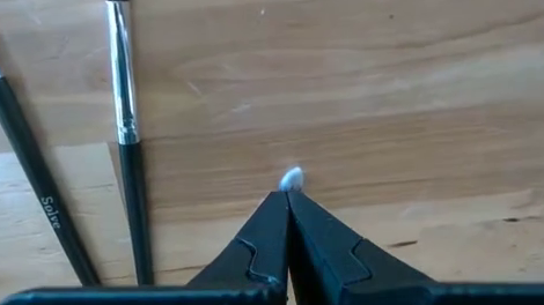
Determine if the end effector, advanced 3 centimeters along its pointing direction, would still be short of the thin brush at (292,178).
no
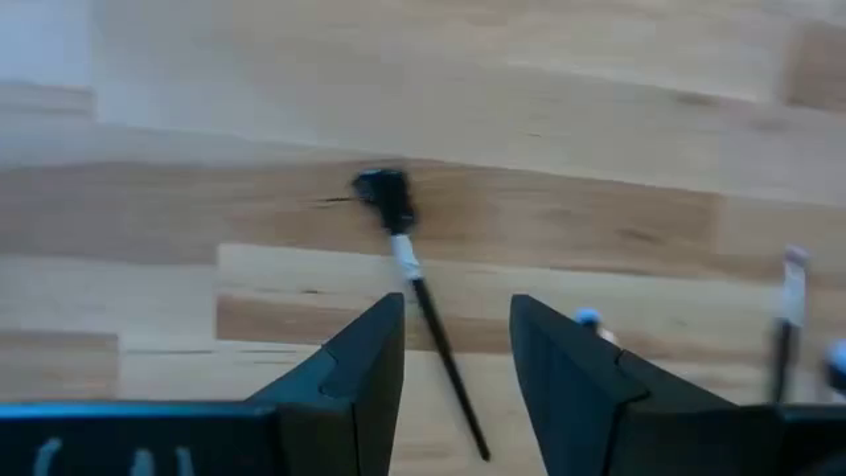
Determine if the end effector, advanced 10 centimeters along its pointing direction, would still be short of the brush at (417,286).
no
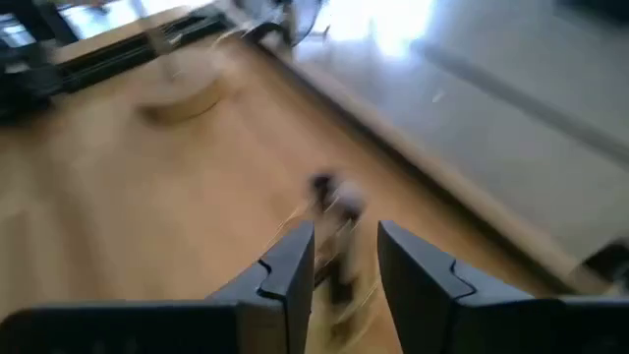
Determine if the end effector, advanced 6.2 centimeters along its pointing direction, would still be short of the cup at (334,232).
yes
